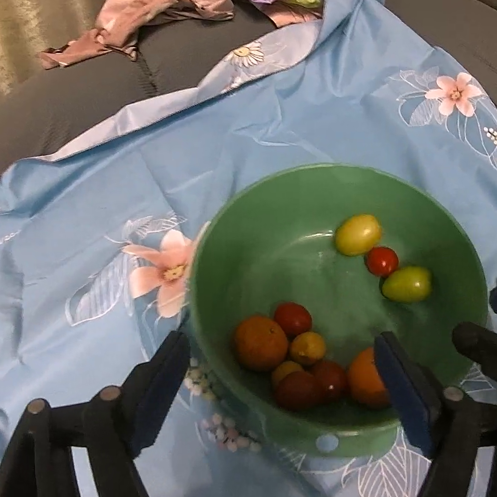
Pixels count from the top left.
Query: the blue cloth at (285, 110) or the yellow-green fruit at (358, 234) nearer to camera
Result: yellow-green fruit
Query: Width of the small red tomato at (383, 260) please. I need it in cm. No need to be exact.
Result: 3
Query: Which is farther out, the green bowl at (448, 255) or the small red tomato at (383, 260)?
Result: small red tomato
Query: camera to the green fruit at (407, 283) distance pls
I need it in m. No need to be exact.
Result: 0.22
